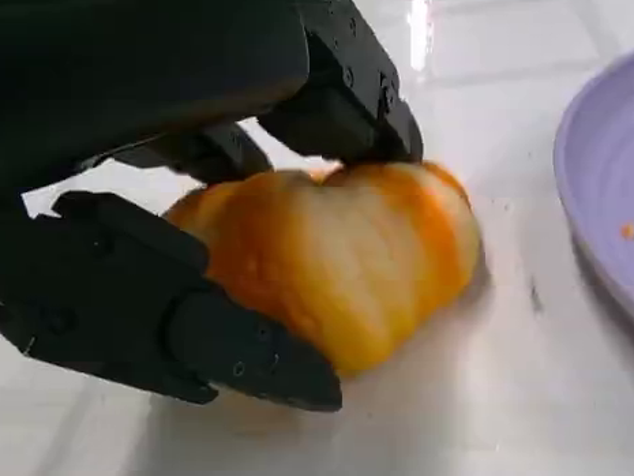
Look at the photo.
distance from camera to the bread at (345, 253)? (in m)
0.132 meters.
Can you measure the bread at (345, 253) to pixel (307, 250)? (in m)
0.011 meters.
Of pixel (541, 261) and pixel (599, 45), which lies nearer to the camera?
Pixel (541, 261).
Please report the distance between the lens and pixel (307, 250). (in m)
0.127 meters.
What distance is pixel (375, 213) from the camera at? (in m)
0.139 meters.
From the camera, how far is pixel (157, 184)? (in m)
0.259 meters.
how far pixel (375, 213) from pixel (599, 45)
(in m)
0.195 meters.
